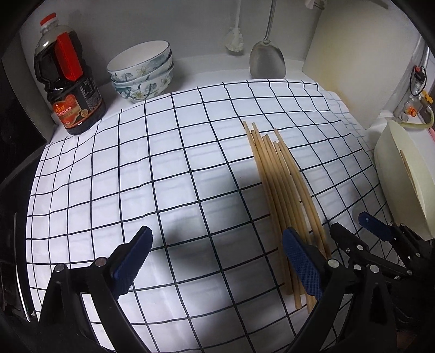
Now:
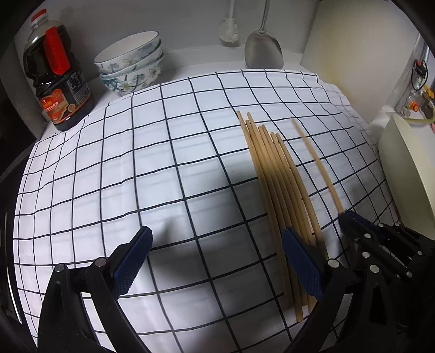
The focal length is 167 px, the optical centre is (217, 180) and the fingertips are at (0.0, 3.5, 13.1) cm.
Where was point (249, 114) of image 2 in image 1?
[254, 124]
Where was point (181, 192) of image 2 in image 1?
[196, 195]
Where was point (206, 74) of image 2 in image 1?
[214, 85]
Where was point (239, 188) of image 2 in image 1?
[246, 191]
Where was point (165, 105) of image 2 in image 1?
[177, 115]
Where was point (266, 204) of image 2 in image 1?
[269, 205]
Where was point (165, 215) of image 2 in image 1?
[181, 216]
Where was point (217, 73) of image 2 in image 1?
[224, 84]
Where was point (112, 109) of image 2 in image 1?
[126, 116]
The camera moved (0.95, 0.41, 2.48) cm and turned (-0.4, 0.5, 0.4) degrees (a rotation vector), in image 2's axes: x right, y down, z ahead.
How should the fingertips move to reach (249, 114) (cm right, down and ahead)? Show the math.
Same point in image 1: (254, 124)
Lens distortion: small
Corrected for the turn = (254, 124) rotated by (0.4, -0.5, -0.4) degrees = (252, 123)
Disparity in y = 123 - 114 = 9 px, too small to triangulate
Depth by eye: about 21.9 cm
Right of the camera: about 4.6 cm
Down from the camera: about -9.4 cm
From the fingertips = (right, down, depth) - fingertips = (4.6, -9.4, 21.9) - (0.0, 3.5, 13.1) = (4.6, -12.9, 8.8) cm
Between the fingers? no
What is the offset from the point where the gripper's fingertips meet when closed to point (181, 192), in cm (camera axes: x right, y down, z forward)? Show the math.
Same point in image 1: (196, 195)
Lens distortion: small
Corrected for the turn = (196, 195) rotated by (0.4, -0.5, -0.4) degrees = (195, 194)
Disparity in x = 195 - 181 = 14 px
Pixels from centre = 195 - 217 = -22 px
Depth = (focal length * move right - pixels from centre * move ahead) / disparity = (167 * 0.95 - (-22) * 2.48) / 14 = (158.65 - (-54.56)) / 14 = 213.21 / 14 = 15.2 cm
Right of the camera = (x - centre x) * depth / focal length = (181 - 217) * 15.2 / 167 = -3.3 cm
Down from the camera = (y - centre y) * depth / focal length = (192 - 180) * 15.2 / 167 = 1.1 cm
From the fingertips = (right, down, depth) - fingertips = (-3.3, 1.1, 15.2) - (0.0, 3.5, 13.1) = (-3.3, -2.4, 2.1) cm
Between the fingers? no
